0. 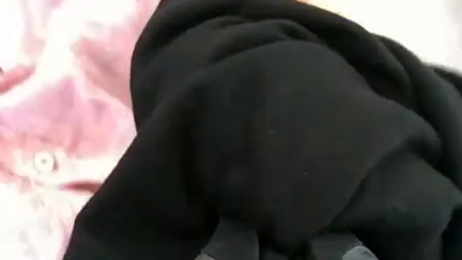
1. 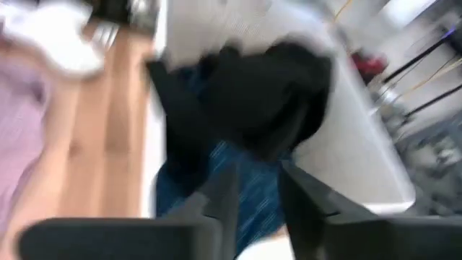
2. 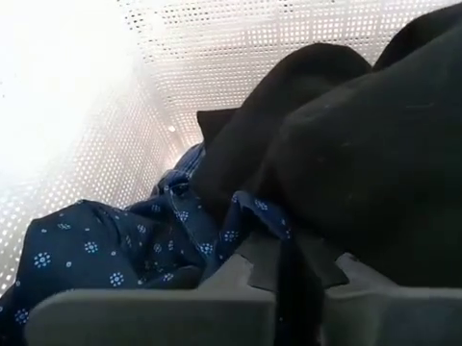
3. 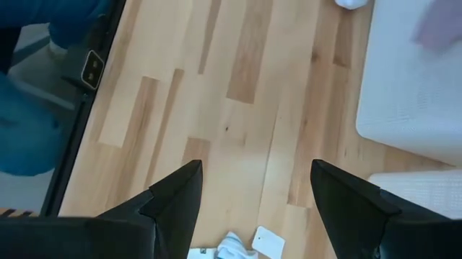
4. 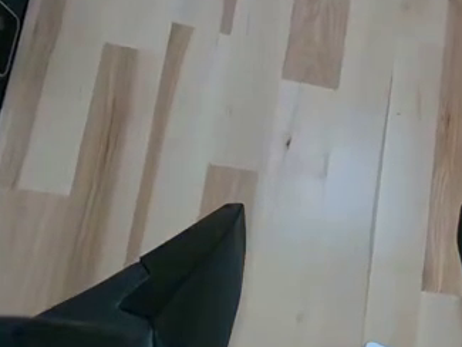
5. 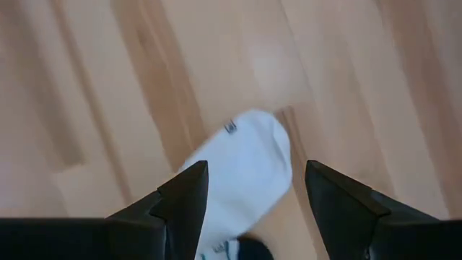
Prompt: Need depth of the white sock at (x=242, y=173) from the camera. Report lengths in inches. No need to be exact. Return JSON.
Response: {"result_in": 8}

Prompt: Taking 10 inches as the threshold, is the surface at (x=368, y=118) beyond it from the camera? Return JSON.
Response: {"result": false}

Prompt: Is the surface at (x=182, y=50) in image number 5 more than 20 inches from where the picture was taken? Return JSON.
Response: {"result": false}

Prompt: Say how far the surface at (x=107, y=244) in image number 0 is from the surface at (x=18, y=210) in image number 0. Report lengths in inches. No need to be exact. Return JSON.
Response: {"result_in": 6}

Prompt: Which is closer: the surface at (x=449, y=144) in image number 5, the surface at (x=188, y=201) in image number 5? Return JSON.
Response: {"result": "surface at (x=188, y=201) in image number 5"}

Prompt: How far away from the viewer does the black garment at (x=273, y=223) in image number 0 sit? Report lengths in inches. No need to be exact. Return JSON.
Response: {"result_in": 3}

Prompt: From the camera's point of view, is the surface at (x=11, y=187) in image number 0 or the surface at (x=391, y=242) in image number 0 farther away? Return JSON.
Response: {"result": "surface at (x=11, y=187) in image number 0"}

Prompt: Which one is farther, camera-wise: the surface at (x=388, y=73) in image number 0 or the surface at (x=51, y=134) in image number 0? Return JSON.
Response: {"result": "surface at (x=51, y=134) in image number 0"}

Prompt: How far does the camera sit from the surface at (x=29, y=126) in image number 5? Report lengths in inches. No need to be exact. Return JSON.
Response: {"result_in": 7}

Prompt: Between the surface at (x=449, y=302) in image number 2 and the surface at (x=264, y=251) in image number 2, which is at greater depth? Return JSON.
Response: {"result": "surface at (x=264, y=251) in image number 2"}

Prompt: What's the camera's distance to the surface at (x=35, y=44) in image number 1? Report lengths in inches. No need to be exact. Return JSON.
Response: {"result_in": 15}

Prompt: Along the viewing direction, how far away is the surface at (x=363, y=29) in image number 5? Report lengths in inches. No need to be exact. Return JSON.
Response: {"result_in": 8}

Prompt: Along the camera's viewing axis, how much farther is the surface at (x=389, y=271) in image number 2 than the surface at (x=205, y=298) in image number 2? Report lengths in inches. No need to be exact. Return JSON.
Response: {"result_in": 2}

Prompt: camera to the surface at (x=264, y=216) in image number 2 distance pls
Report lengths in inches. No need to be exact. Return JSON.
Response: {"result_in": 4}

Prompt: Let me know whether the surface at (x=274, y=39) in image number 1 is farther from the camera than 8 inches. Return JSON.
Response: {"result": true}

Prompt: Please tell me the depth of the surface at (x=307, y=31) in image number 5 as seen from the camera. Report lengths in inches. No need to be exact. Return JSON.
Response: {"result_in": 8}

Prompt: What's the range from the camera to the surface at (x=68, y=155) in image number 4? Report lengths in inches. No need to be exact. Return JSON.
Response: {"result_in": 14}

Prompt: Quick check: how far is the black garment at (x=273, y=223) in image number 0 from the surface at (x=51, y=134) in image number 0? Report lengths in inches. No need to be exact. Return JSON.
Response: {"result_in": 9}

